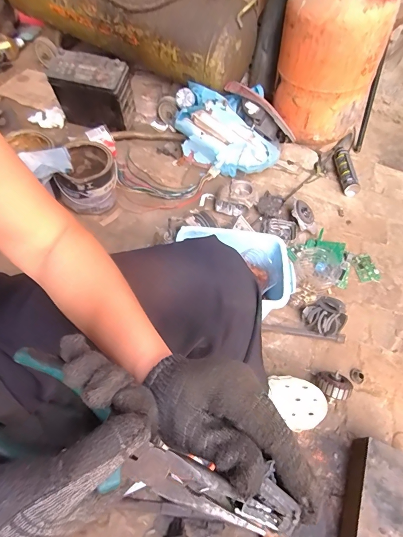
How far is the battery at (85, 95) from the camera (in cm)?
113.6
